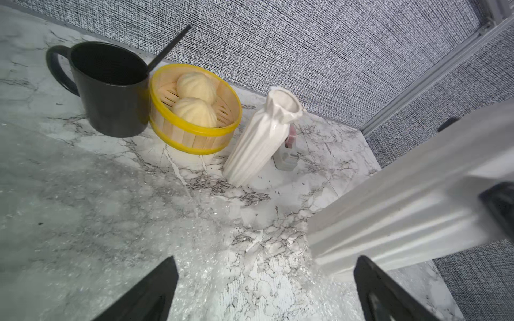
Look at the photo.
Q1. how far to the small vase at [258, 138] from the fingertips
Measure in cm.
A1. Close to 17.6 cm.

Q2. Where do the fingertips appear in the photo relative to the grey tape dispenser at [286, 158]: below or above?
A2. The fingertips appear below the grey tape dispenser at [286, 158] in the photo.

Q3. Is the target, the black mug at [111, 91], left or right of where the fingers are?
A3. From what I can see, left.

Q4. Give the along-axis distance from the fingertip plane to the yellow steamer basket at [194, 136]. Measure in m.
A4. I'd say 0.223 m.

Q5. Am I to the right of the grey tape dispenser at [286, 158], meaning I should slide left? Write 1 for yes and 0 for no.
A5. 0

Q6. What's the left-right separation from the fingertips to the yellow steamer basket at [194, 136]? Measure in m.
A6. Something like 0.110 m left.

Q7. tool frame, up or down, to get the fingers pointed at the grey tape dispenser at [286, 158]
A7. Go down.

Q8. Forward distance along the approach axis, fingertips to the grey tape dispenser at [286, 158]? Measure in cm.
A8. Something like 30.0 cm.

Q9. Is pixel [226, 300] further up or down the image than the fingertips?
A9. In the image, pixel [226, 300] appears further down.

